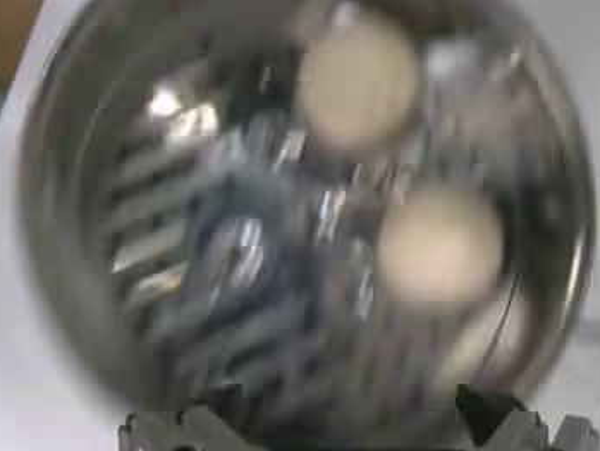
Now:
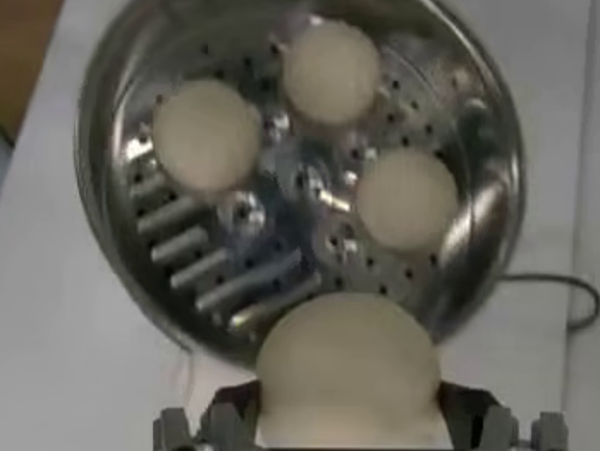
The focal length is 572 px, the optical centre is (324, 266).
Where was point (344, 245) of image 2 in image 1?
[359, 299]
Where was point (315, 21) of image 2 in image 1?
[344, 9]
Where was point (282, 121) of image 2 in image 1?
[295, 134]
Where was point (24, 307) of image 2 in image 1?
out of view
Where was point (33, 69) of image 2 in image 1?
hidden
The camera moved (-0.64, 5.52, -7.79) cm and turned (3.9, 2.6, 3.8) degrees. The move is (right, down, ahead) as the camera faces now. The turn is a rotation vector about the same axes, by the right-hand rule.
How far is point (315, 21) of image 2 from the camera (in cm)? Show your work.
Same point in image 1: (344, 9)
Lens distortion: small
Corrected for the turn = (344, 9) rotated by (-3.9, -2.6, -3.8) degrees = (303, 55)
Disparity in y = 55 - 21 = 34 px
Pixels from centre = 55 - 266 = -211 px
Depth = (focal length * move down - pixels from centre * move ahead) / disparity = (572 * 5.52 - (-211) * (-7.79)) / 34 = (3157.44 - 1643.69) / 34 = 1513.75 / 34 = 44.5 cm
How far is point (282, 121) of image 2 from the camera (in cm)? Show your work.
Same point in image 1: (295, 134)
Lens distortion: small
Corrected for the turn = (295, 134) rotated by (-3.9, -2.6, -3.8) degrees = (262, 177)
Disparity in y = 177 - 121 = 56 px
Pixels from centre = 177 - 266 = -89 px
Depth = (focal length * move down - pixels from centre * move ahead) / disparity = (572 * 5.52 - (-89) * (-7.79)) / 56 = (3157.44 - 693.31) / 56 = 2464.13 / 56 = 44.0 cm
